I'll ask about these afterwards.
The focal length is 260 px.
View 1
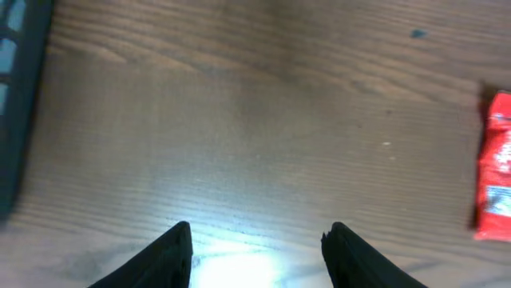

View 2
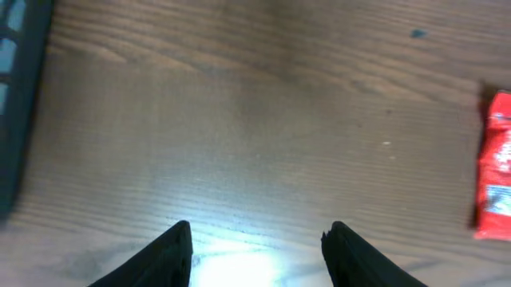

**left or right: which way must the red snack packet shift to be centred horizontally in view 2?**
Left.

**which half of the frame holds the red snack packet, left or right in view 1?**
Right.

